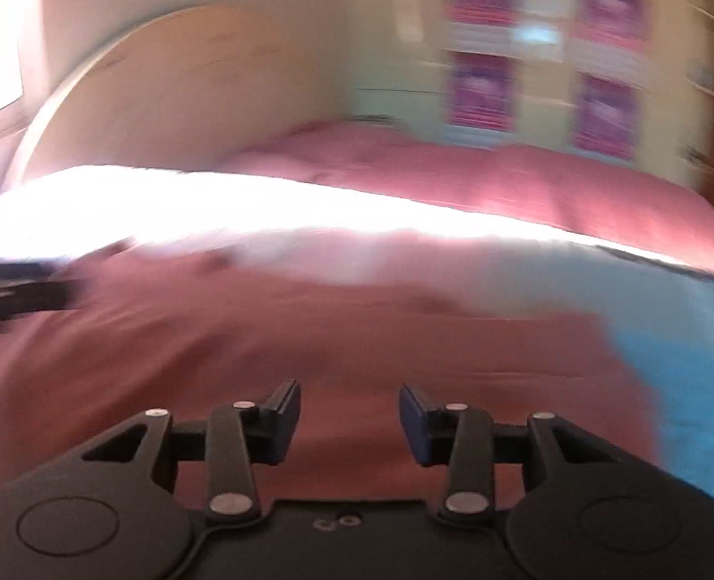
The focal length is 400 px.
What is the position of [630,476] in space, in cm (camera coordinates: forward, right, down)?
(5.5, 5.1, 3.4)

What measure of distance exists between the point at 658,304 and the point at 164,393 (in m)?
0.437

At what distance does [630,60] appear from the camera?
1656 mm

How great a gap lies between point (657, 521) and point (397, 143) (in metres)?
1.929

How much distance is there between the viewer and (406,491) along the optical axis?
0.189 meters

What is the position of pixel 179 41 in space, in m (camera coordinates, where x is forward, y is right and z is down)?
(1.027, -0.577, -0.812)

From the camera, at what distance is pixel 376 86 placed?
2.346 meters

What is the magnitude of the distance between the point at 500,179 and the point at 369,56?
153.0cm

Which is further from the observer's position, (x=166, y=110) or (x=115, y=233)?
(x=166, y=110)

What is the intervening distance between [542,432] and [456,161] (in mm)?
1621

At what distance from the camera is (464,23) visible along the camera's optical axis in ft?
6.341

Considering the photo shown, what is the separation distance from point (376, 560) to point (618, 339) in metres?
0.317

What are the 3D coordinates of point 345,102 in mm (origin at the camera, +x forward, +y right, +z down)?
(2340, -74, -1183)

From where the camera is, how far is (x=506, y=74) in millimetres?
2022

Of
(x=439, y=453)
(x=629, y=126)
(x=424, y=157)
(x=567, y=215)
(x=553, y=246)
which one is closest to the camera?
(x=439, y=453)

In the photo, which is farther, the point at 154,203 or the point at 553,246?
the point at 154,203

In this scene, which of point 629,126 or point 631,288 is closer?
point 631,288

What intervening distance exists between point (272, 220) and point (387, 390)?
273 millimetres

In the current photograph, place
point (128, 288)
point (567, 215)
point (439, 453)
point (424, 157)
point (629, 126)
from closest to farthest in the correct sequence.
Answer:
point (439, 453), point (128, 288), point (567, 215), point (424, 157), point (629, 126)

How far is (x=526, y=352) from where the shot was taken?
0.887 feet

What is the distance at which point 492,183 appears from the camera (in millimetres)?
1249

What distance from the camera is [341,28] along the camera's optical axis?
208.5 centimetres

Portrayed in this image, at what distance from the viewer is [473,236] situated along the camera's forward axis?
0.417 meters
